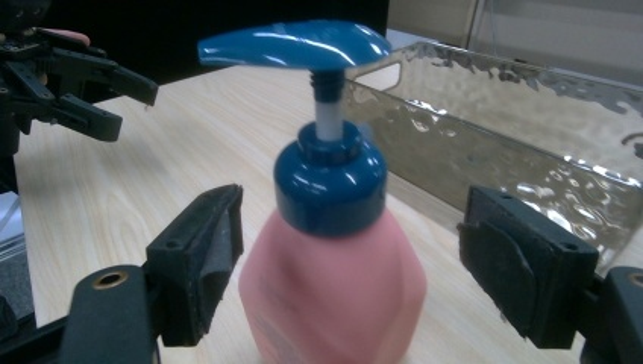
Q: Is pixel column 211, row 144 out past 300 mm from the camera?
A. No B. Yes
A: B
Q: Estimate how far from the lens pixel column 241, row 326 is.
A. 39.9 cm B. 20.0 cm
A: B
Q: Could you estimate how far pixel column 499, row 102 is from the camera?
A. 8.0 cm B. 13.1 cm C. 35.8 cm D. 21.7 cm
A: C
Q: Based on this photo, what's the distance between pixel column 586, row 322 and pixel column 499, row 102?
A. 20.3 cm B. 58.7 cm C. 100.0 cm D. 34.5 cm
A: D
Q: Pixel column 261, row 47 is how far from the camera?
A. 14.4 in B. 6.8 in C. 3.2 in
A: C
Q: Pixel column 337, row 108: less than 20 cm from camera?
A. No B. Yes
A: B
